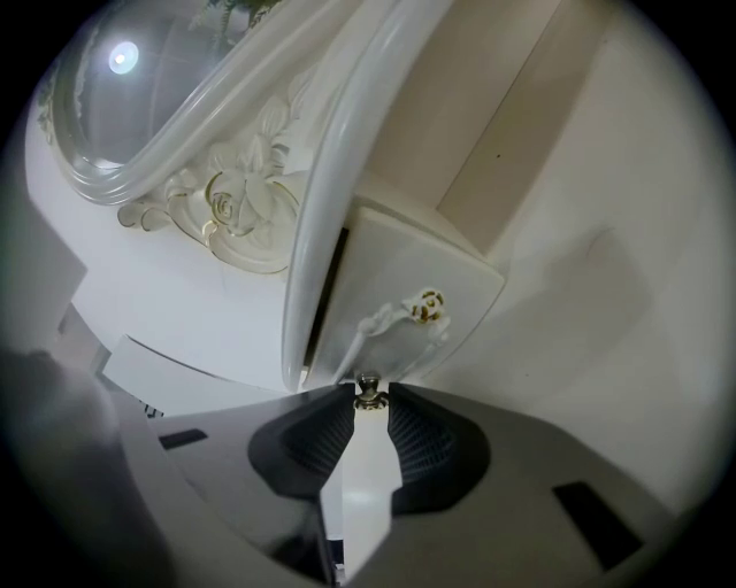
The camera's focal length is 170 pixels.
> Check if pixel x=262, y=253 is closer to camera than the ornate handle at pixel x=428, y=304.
no
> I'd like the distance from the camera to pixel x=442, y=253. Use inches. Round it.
Somewhere near 3 inches.
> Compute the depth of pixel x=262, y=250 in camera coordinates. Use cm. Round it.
The camera is 17 centimetres from pixel x=262, y=250.
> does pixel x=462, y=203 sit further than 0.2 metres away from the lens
no
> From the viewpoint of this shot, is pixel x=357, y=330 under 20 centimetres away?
yes
